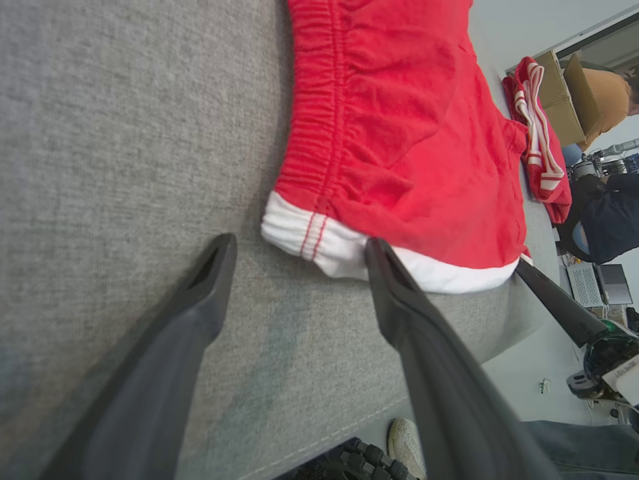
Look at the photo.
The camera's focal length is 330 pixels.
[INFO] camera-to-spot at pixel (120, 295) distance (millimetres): 72
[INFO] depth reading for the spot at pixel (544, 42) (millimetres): 954
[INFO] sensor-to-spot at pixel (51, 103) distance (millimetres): 63
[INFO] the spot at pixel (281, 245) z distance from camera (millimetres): 102
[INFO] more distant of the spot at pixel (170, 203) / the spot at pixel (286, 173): spot at pixel (286, 173)
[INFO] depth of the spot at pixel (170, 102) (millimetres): 82
